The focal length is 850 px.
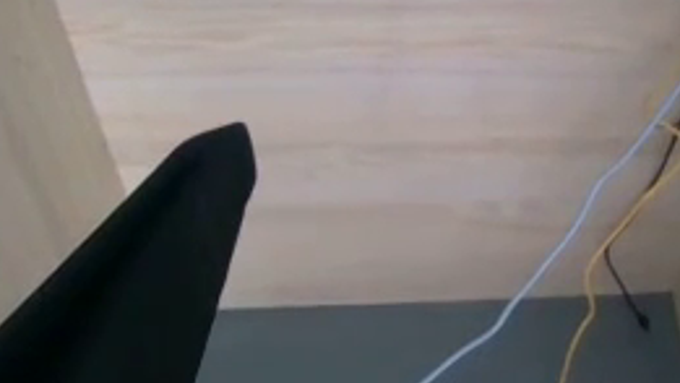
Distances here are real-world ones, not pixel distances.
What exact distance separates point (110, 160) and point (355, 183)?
27.8 centimetres

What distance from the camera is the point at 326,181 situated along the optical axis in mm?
1123

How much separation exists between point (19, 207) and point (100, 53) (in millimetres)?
207

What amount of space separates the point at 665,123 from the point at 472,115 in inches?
9.07

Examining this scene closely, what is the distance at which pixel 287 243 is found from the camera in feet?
3.956

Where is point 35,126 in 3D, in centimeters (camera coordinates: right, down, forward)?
(-27.3, -5.7, 89.8)

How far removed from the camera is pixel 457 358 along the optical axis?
3.985 ft

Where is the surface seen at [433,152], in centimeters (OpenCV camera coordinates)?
(11.4, -4.2, 108.2)

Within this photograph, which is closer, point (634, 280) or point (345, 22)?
point (345, 22)

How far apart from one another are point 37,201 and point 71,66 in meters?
0.165

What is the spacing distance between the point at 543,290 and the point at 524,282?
29 mm

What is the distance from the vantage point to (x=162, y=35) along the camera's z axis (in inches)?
38.47

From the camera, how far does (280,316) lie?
1294 mm

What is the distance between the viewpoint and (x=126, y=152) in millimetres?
1096

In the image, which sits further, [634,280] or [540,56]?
[634,280]

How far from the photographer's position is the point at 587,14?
923 millimetres

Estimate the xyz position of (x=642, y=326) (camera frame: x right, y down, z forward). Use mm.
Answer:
(426, 198, 1210)

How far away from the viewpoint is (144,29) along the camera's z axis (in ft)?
3.191

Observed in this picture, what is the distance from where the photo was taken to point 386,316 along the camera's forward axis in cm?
127.2

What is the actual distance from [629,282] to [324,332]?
437 millimetres
